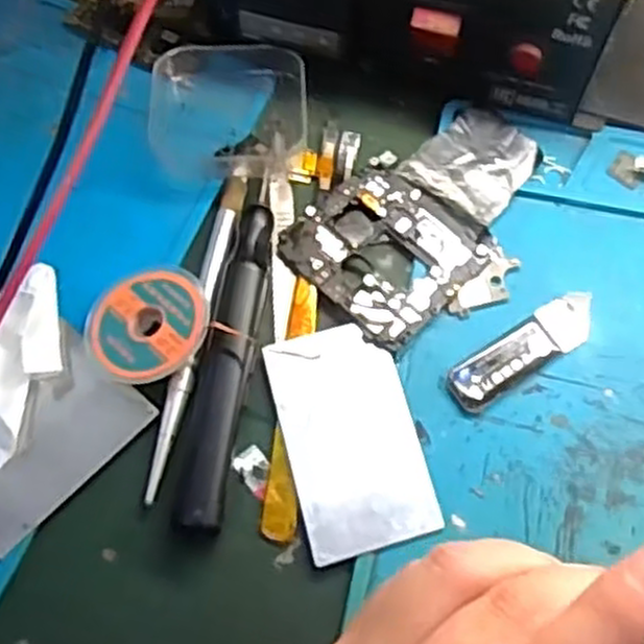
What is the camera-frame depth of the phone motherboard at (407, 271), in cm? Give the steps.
Opposite edges: (322, 196), (447, 311)
True span parallel to the image plane ≈ 6.7 cm
Apparent span = √((447 - 322)² + (311 - 196)²) = 170 px
Focal length ≈ 830 px
Depth = focal length × true span / apparent span = 830 × 6.7 / 170 = 32.7 cm
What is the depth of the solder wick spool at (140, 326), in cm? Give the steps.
Opposite edges: (86, 325), (208, 325)
True span parallel to the image plane ≈ 4.5 cm
Apparent span = 208 - 86 = 122 px
Depth = focal length × true span / apparent span = 830 × 4.5 / 122 = 30.6 cm
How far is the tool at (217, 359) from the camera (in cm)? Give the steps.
Opposite edges: (261, 181), (191, 535)
True span parallel to the image plane ≈ 13.3 cm
Apparent span = √((261 - 191)² + (535 - 181)²) = 361 px
Depth = focal length × true span / apparent span = 830 × 13.3 / 361 = 30.6 cm
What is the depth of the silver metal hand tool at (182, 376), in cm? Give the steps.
Opposite edges: (239, 178), (144, 506)
True span parallel to the image plane ≈ 12.7 cm
Apparent span = √((239 - 144)² + (506 - 178)²) = 341 px
Depth = focal length × true span / apparent span = 830 × 12.7 / 341 = 30.9 cm
